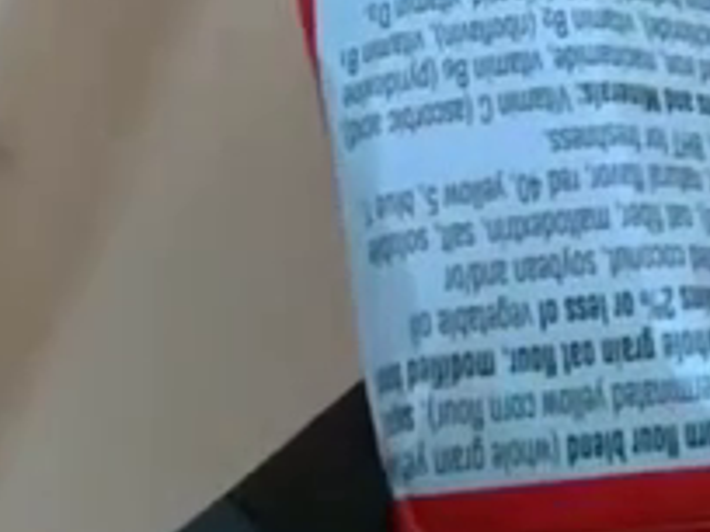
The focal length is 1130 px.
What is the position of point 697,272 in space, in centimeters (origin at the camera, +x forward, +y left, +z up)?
(7.6, -2.4, 0.0)

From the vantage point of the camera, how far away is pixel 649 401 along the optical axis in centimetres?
7.5

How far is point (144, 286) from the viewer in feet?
0.793

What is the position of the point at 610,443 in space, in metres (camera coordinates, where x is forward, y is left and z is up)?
(0.075, -0.017, -0.012)

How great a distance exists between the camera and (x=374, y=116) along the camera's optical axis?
8.1 centimetres

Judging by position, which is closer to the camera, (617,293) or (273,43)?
(617,293)

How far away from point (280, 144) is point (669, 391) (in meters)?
0.177

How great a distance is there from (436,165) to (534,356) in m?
0.015

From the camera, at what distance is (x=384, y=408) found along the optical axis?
8.0 cm

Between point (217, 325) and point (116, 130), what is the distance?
0.156ft

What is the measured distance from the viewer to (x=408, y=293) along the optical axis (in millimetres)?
79

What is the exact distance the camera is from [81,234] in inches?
9.58

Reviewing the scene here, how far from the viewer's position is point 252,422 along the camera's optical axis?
23.8cm

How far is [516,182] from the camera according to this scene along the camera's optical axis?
0.254ft

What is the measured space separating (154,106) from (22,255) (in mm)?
42

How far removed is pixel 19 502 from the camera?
0.236 m

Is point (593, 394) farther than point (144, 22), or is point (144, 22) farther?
point (144, 22)

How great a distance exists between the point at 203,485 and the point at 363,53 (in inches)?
6.65

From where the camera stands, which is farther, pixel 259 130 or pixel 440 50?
pixel 259 130

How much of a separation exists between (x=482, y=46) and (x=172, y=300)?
17.1 centimetres

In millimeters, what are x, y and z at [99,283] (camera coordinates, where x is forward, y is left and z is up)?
(242, 53, -3)
